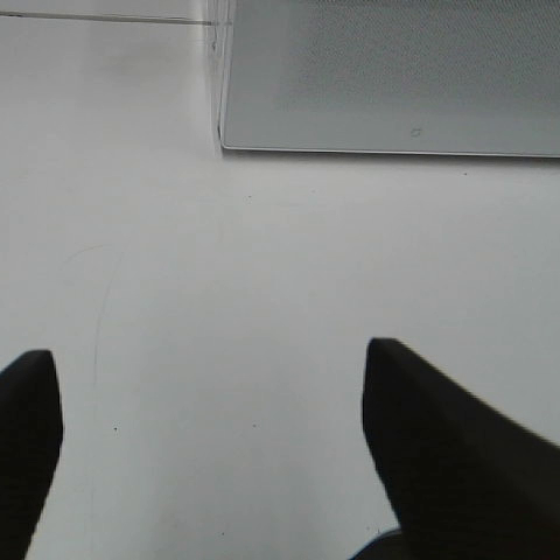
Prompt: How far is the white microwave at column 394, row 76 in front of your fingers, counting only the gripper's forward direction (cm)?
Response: 36.2 cm

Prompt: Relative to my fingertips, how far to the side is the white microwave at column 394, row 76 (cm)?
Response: right 14.5 cm

